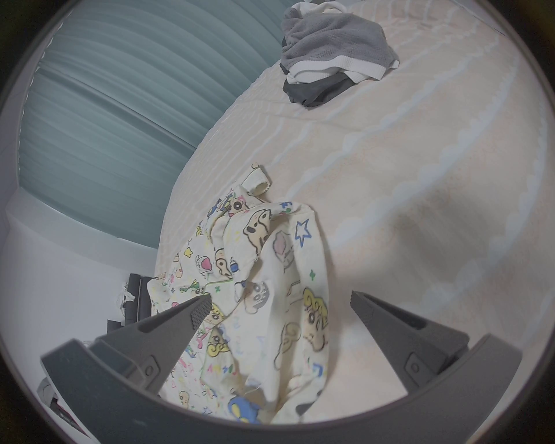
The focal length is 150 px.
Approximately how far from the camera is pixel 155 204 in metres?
1.453

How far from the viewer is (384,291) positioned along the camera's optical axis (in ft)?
0.274

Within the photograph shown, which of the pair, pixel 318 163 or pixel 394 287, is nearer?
pixel 394 287

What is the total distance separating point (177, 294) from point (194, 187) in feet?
1.278

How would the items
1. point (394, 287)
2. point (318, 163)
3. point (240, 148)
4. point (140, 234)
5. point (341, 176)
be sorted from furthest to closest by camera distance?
point (140, 234) → point (240, 148) → point (318, 163) → point (341, 176) → point (394, 287)

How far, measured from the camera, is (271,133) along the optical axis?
261 mm

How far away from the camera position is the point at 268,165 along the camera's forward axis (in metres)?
0.227

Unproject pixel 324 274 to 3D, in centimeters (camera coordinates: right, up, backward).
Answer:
(3.7, -4.1, -11.2)

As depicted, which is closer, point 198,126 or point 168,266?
point 168,266

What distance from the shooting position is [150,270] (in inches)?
65.33

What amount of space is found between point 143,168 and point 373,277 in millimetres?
1808

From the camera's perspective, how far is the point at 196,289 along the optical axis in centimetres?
24.1

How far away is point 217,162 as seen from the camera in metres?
0.427

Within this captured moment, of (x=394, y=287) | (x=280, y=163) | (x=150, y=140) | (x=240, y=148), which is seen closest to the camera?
(x=394, y=287)

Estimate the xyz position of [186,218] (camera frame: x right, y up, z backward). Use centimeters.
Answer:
(-29.7, 1.4, -44.7)

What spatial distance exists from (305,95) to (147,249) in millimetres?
2604

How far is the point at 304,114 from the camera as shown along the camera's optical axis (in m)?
0.215

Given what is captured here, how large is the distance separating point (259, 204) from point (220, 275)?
10.3 centimetres

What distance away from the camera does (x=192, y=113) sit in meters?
0.973

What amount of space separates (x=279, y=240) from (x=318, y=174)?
8.3 centimetres

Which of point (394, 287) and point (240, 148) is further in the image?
point (240, 148)

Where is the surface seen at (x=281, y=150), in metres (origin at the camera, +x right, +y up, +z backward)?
(0.006, 0.111, -0.219)

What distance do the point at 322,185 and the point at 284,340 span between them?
0.152m
